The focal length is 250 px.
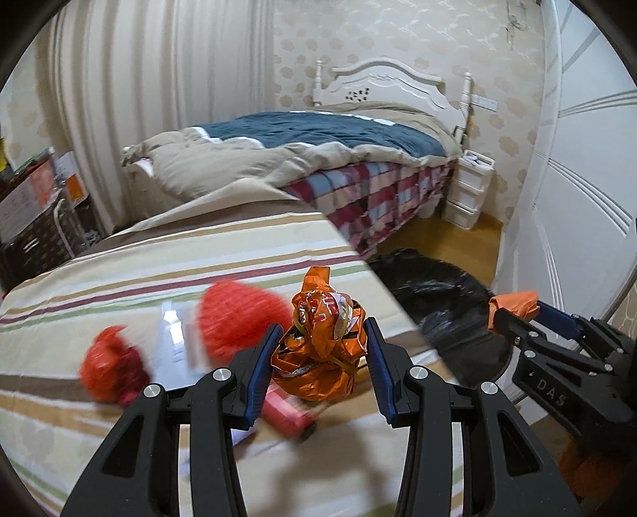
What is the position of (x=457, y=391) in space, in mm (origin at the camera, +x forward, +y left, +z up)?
(68, -48, -44)

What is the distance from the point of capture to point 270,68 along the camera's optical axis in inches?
71.14

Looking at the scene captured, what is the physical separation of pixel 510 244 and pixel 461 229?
439 millimetres

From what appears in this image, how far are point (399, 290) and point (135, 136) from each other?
6.474ft

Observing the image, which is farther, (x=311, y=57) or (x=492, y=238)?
(x=311, y=57)

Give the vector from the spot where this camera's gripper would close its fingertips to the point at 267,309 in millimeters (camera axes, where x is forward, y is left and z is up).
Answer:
(45, 39, 3)

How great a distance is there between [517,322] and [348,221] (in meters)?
0.63

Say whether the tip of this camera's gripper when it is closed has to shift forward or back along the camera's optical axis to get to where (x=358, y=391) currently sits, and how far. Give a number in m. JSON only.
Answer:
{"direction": "forward", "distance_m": 0.041}

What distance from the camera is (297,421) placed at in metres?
0.13

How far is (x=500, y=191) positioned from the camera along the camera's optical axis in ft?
5.14

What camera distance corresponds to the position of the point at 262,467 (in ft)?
0.40

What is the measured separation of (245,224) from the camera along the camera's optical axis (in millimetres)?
350

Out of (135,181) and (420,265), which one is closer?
(420,265)

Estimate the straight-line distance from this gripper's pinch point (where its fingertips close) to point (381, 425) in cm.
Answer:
9.6

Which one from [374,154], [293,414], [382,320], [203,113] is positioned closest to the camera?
[293,414]

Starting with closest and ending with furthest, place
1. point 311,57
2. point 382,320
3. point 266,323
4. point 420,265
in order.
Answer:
point 266,323 → point 382,320 → point 420,265 → point 311,57

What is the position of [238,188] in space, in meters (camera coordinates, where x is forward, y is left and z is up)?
(0.359, 0.130, 0.125)

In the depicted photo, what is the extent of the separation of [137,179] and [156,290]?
132.3 centimetres

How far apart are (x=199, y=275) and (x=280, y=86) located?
2.62 meters

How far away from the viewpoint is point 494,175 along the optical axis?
5.035 ft

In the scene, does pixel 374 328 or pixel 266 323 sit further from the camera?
pixel 266 323

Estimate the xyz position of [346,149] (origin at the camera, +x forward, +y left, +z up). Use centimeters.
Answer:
(62.8, -7.6, 33.0)

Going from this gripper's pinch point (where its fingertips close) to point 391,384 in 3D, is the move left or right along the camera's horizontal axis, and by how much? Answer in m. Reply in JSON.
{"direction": "right", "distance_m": 0.024}

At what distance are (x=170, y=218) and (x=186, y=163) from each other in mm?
265

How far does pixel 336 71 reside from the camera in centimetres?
188.7

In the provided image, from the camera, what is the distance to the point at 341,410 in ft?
0.52

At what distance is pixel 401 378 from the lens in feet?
0.24
